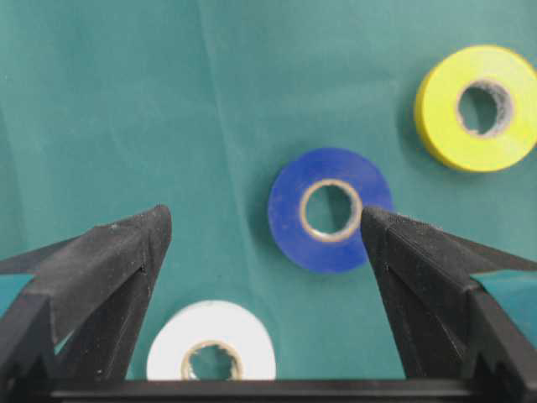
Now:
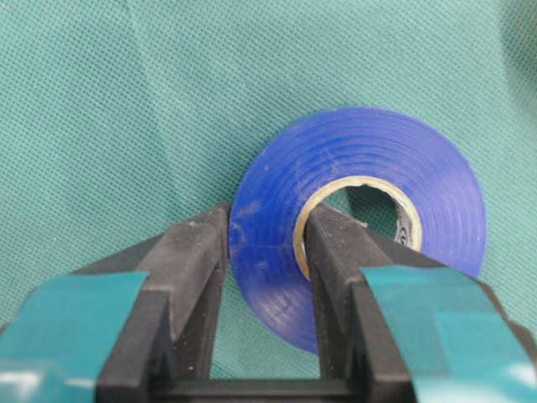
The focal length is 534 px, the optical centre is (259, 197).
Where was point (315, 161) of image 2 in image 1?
[305, 177]
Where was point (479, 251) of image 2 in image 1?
hidden
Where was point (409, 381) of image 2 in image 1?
on the gripper
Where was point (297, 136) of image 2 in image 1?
[297, 165]
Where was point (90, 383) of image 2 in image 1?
moved
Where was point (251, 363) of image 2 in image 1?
[271, 290]
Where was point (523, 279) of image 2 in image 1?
hidden
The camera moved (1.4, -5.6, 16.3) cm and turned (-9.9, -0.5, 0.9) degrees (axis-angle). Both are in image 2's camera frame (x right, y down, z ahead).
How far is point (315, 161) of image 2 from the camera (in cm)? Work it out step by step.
Match in image 1: (305, 177)
Lens distortion: small
Without the rotation = (305, 177) rotated by (9.9, 0.5, -0.9) degrees = (310, 82)
Parallax in y = 82 - 161 = -79 px
Pixels from centre = 82 - 197 = -115 px
Depth = (focal length · move down - pixels from centre · move ahead) / parallax = (534 · (-5.6) - (-115) · 16.3) / (-79) = (-2990.4 - (-1874.5)) / (-79) = -1115.9 / (-79) = 14.1 cm
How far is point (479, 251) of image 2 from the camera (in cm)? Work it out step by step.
Match in image 1: hidden, so can't triangulate
Depth by eye ≈ 14.8 cm
